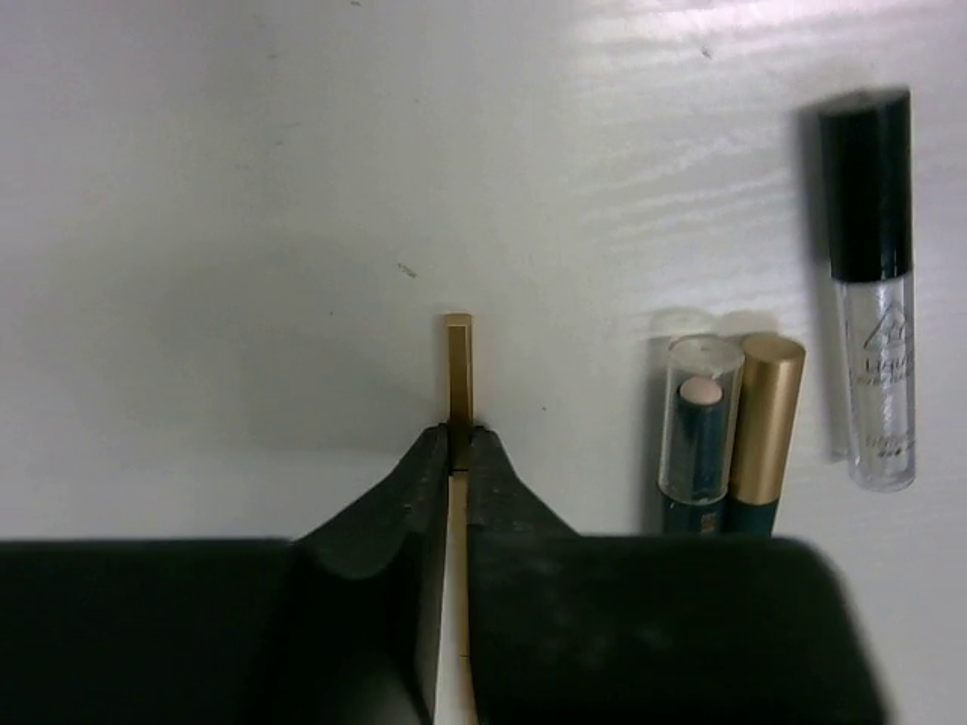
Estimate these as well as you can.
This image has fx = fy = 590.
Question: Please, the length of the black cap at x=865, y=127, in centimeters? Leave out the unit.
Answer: 3.6

